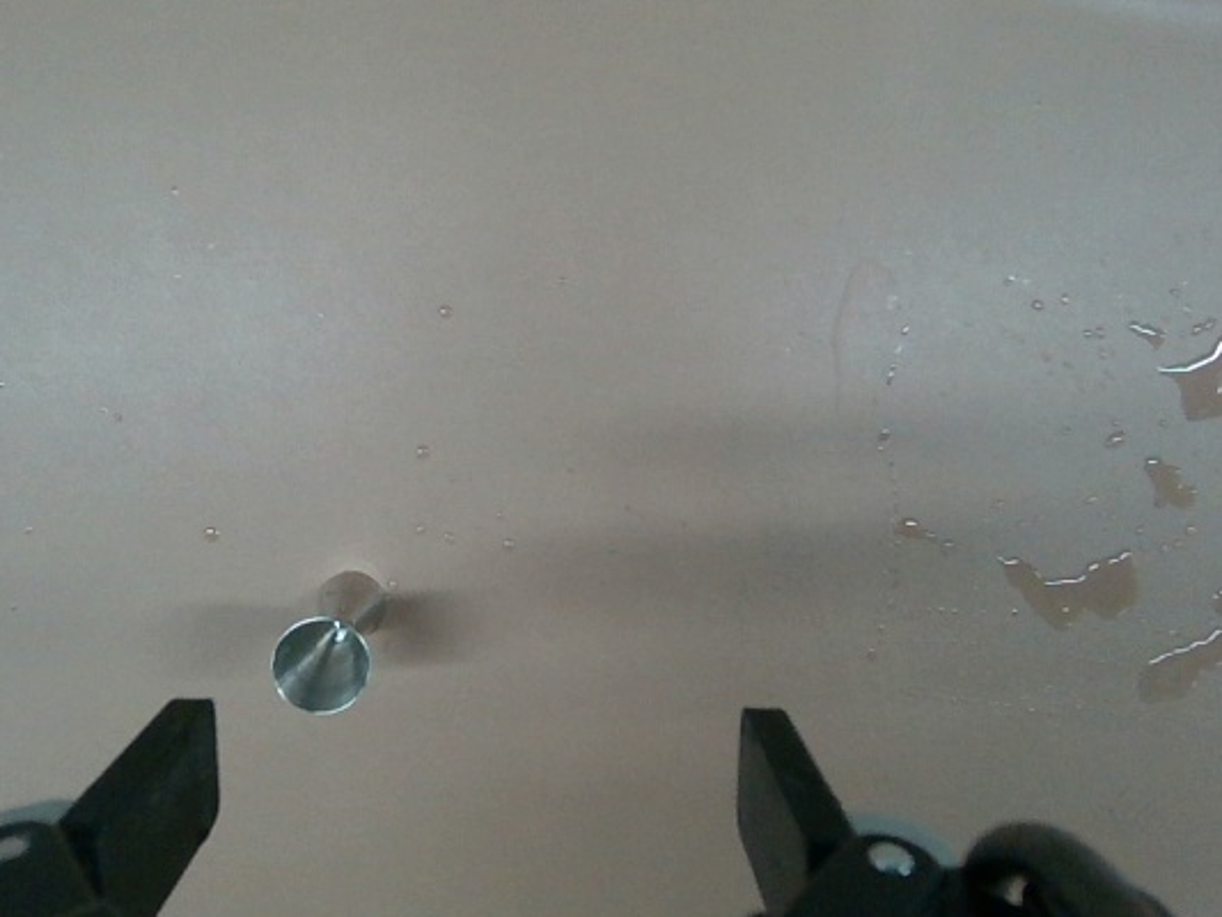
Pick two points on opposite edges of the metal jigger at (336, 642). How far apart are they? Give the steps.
True size ~ 3.9 cm
Edge pixels: (298, 623), (370, 659)
Size in pixels = sqrt((370 - 298)**2 + (659 - 623)**2) = 80 px
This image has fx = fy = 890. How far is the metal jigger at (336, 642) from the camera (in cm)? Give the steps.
Distance from the camera = focal length * true size / size in pixels = 890 * 3.9 / 80 = 43.4 cm
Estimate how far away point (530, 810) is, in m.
0.559
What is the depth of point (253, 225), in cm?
53.1
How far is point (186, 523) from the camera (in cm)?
53.6
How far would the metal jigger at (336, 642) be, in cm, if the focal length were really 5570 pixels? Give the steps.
Distance from the camera = focal length * true size / size in pixels = 5570 * 3.9 / 80 = 271.5 cm
